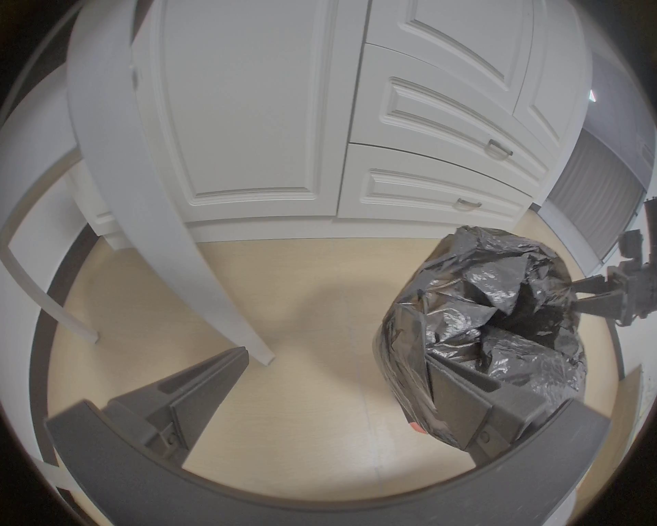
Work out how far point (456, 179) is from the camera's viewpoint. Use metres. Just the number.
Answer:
0.373
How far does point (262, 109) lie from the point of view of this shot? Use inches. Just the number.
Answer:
9.0
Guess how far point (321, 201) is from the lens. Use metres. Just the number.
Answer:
0.397
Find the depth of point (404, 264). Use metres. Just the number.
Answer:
0.474
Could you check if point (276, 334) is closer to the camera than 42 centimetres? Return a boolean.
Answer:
True
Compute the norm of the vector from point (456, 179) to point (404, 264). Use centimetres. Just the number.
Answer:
27.1
